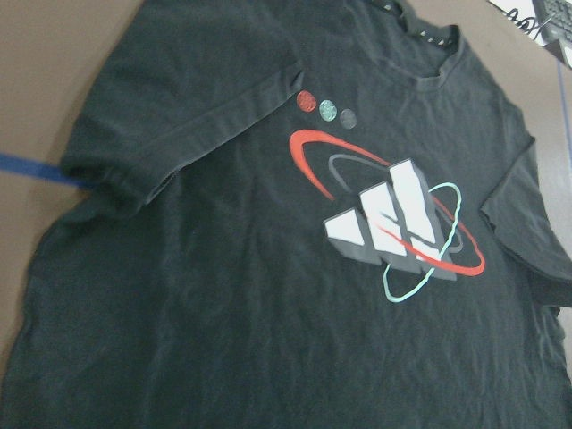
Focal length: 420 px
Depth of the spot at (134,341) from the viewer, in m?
Close to 0.249 meters.
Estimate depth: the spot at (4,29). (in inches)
It's about 9.6 inches away.
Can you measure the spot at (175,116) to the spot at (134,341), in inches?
5.9 inches or so.
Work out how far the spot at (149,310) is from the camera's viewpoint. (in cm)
Roughly 25.6 centimeters from the viewpoint.
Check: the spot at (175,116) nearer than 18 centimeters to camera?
Nope
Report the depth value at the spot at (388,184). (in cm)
It's about 40.0 centimeters away.
